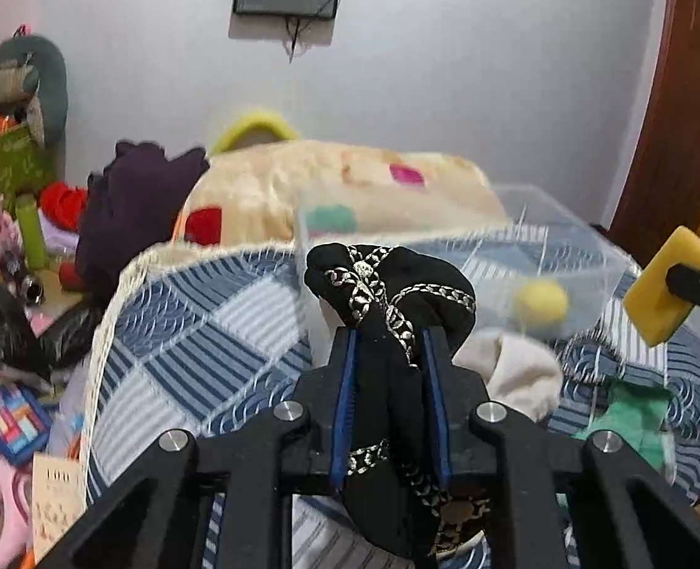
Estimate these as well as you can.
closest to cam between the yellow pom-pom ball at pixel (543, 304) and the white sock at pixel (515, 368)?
the white sock
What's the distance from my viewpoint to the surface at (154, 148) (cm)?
80.2 cm
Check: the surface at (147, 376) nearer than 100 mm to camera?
no
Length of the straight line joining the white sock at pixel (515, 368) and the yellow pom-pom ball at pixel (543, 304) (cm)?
7.7 cm
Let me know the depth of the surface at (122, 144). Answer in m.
0.720 m
